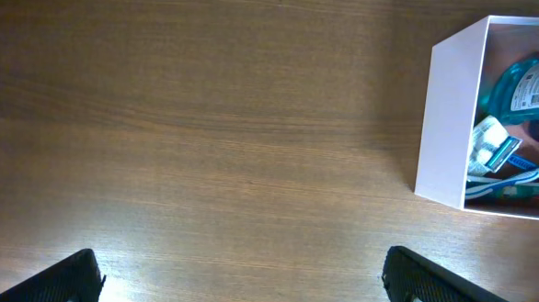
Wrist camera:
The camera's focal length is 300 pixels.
L/R offset to the teal bottle from the tips (cm)? Use signs: + is left.
=> -30.0
What advance is still needed to bring the fingertips level with the teal bottle (cm)?
=> 25.7
